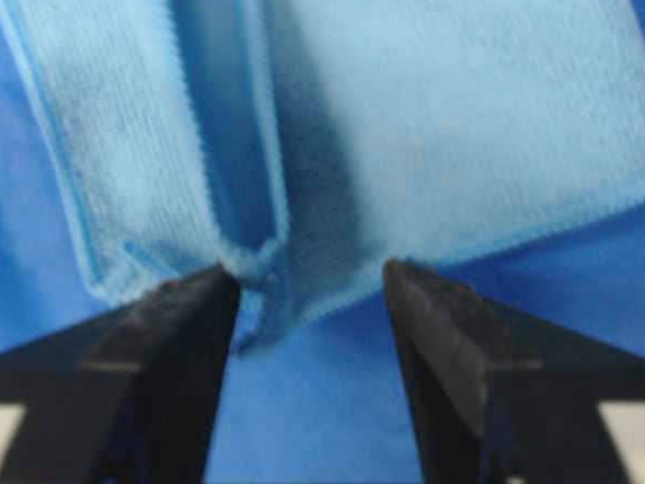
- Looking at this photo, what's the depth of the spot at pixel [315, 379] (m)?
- Approx. 0.179m
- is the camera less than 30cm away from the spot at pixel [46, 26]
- Yes
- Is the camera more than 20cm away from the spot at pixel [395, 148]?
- No
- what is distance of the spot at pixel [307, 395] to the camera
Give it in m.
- Approx. 0.179m
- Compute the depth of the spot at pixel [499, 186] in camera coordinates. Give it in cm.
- Approx. 17.1cm
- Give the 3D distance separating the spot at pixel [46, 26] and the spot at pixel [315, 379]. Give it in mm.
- Approx. 111mm
